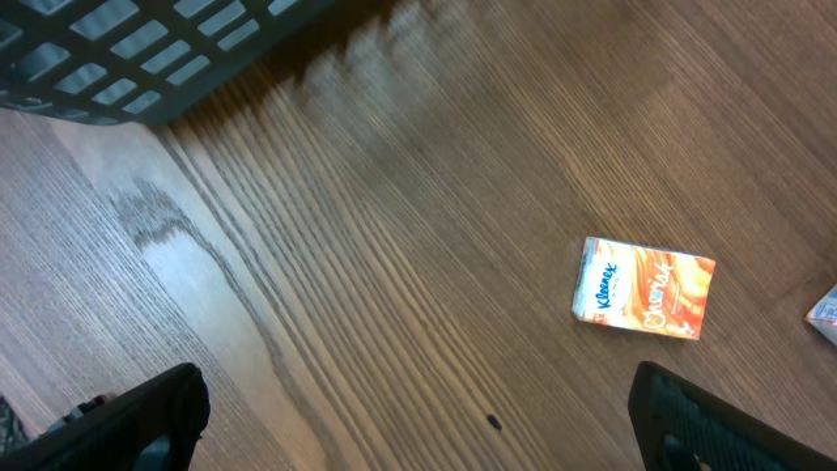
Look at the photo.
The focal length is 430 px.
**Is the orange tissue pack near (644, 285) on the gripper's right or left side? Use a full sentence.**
To center on the orange tissue pack near (644, 285), the arm must translate right.

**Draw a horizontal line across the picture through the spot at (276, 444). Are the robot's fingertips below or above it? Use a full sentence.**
In the picture, the robot's fingertips are above the spot at (276, 444).

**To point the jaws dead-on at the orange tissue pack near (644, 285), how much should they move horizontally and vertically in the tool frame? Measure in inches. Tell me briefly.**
The gripper should go 5.4 inches right and 2.6 inches down.

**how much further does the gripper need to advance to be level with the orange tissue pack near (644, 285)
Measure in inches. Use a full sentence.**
Counting only the direction the gripper points, the orange tissue pack near (644, 285) is ahead of the jaw tips by 5.7 inches.

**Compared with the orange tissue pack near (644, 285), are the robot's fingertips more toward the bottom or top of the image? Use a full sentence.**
The robot's fingertips are closer to the bottom edge than the orange tissue pack near (644, 285).

